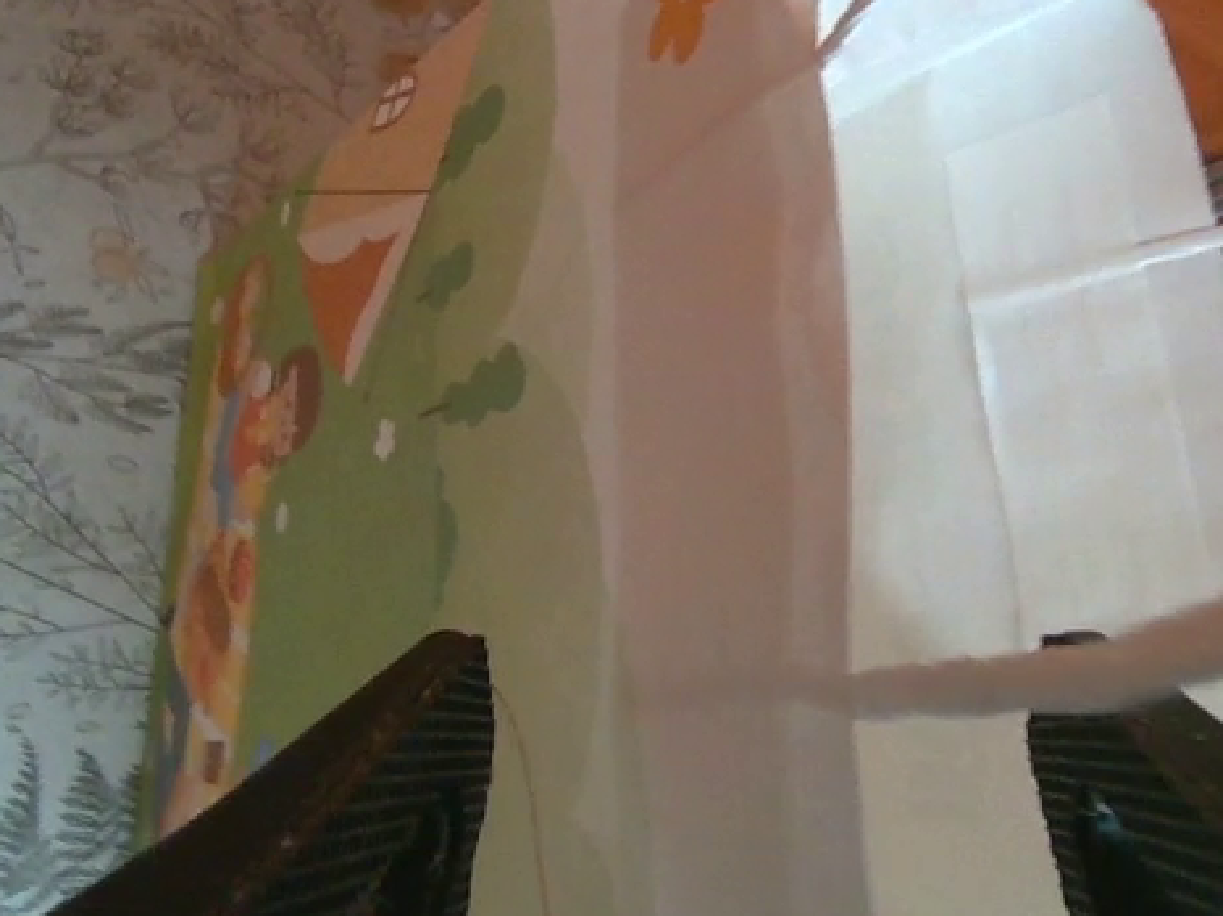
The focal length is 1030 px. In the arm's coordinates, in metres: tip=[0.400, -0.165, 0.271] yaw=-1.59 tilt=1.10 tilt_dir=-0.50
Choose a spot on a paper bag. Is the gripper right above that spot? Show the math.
Paper bag: pixel (614, 369)
Going straight down, the gripper lands at: (101, 771)
Gap right in the picture ≈ 0.011 m
Gap up in the picture ≈ 0.049 m
Picture right, in the arm's axes = (cos(yaw), sin(yaw)) = (cos(-1.59), sin(-1.59)) = (-0.019, -1.000)
Picture up, in the arm's axes = (-sin(yaw), cos(yaw)) = (1.000, -0.019)
Move = gap right · picture right + gap up · picture up = 0.011 · (-0.019, -1.000) + 0.049 · (1.000, -0.019) = (0.049, -0.012) m
Goal = tip + move = (0.400, -0.165) + (0.049, -0.012) = (0.449, -0.177) m
Length of the move = √(0.049² + (-0.012)²) = 0.050 m
Lined up (within 0.02 m)? 0.050 ≥ 0.02, so no
